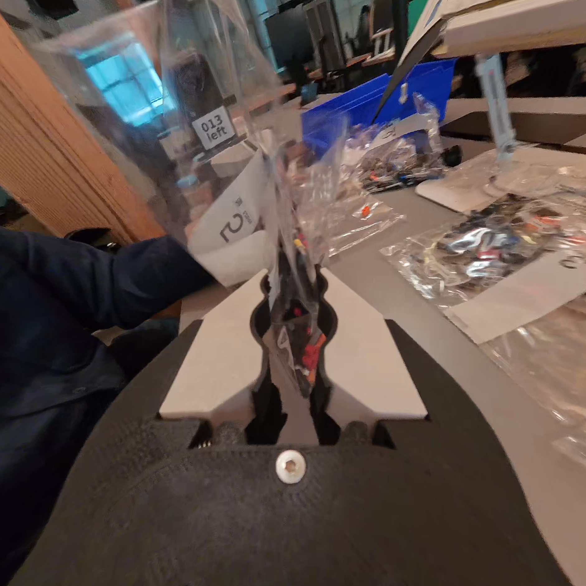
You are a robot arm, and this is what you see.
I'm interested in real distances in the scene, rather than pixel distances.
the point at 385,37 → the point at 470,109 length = 2.84 m
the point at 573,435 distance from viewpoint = 0.15 m
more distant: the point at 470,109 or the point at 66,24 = the point at 66,24
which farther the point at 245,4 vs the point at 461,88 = the point at 245,4
